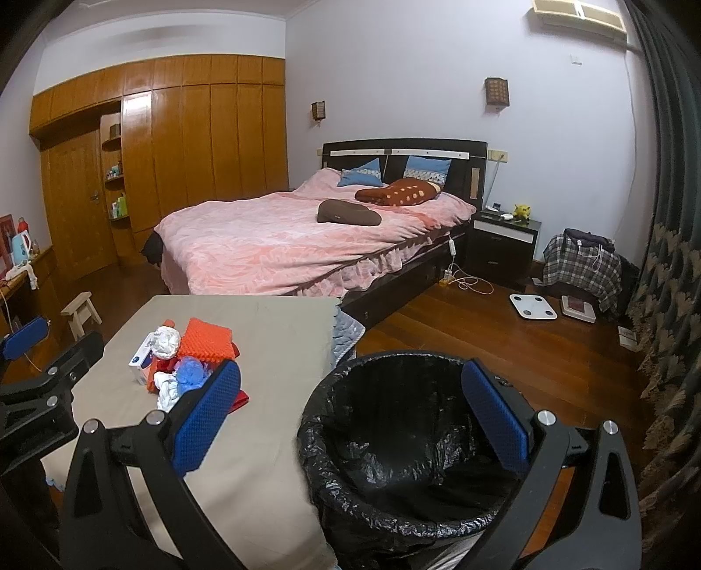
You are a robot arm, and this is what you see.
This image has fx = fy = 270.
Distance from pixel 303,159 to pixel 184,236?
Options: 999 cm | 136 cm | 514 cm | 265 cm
265 cm
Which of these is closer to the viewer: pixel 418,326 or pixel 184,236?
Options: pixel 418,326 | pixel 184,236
pixel 184,236
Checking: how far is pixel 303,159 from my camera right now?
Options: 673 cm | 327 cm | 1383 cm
327 cm
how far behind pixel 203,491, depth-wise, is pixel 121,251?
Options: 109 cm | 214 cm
214 cm
